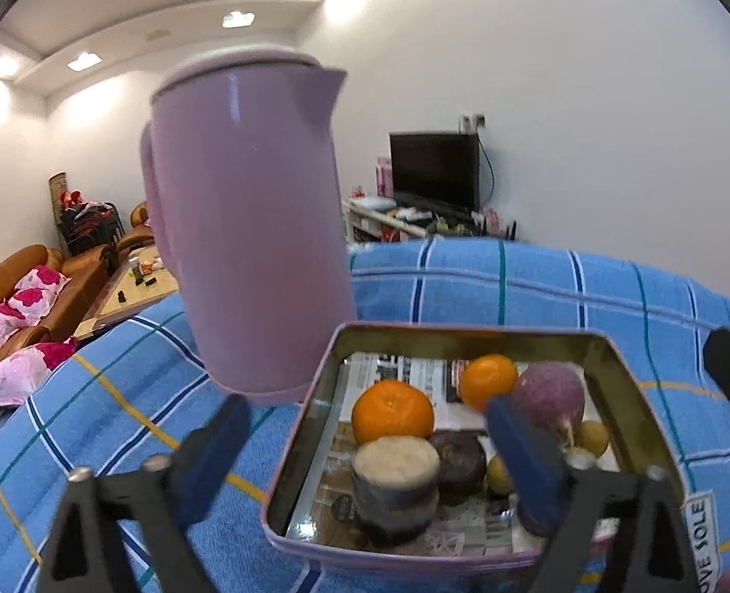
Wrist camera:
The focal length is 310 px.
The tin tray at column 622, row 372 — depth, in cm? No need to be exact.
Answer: 15
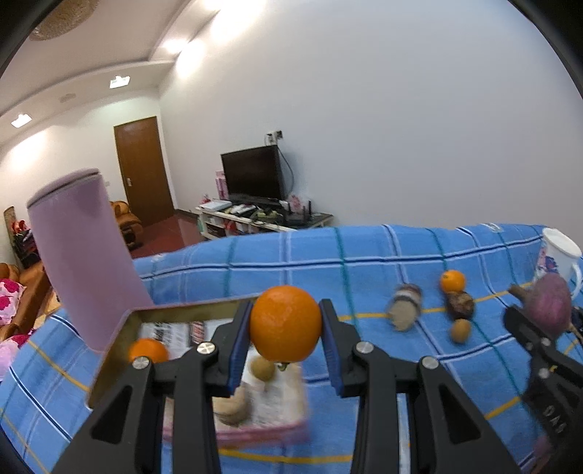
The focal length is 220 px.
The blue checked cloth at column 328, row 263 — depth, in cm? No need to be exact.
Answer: 29
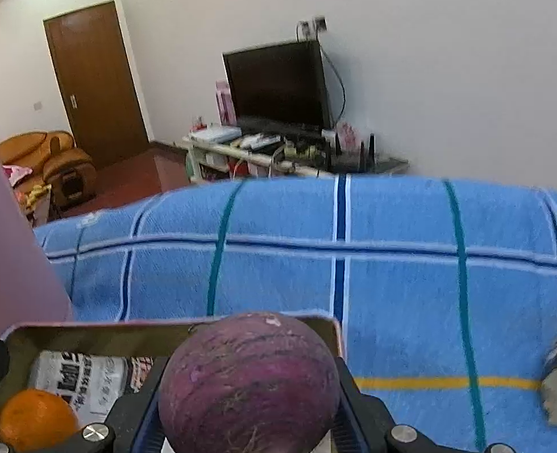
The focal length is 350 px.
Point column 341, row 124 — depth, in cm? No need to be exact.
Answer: 165
